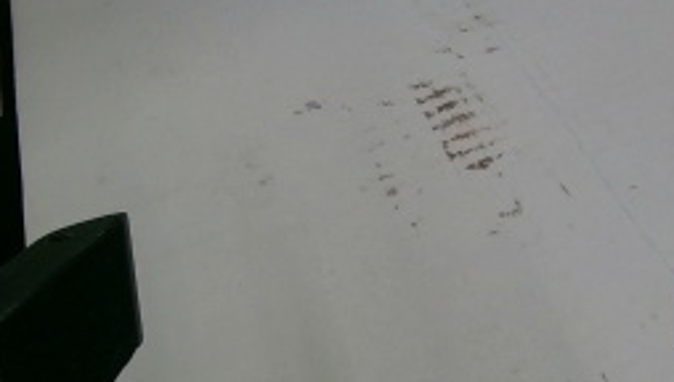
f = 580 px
Which one is farther, camera-wise: point (627, 348) or point (91, 237)? Use a full sentence. From the camera's viewpoint, the farther of point (627, 348) and point (91, 237) is point (627, 348).
Nearer to camera: point (86, 6), or point (526, 234)? Use a full sentence. Comparing point (86, 6) and point (526, 234), the smaller distance from the camera belongs to point (526, 234).
Tell me the distance from the viewpoint to point (6, 279). Use a full sentence. The distance between the lens and point (6, 279) is 7.3 cm.
Taking depth into account, what's the distance between point (627, 348) and point (526, 234)? Use a full sentence. The straight-line distance between point (627, 348) and point (526, 234) is 7.2 cm.
Measured from the camera, is point (646, 370) farther than point (529, 64)? no
Between point (6, 279) and point (91, 237), what's the distance? Use a full sentence. The direct distance between point (6, 279) and point (91, 237) works out to 1.3 cm.
Length of the straight line joining point (646, 370) and point (529, 64)? Use a full sentence. distance from point (646, 370) to point (529, 64) is roughly 19.8 cm
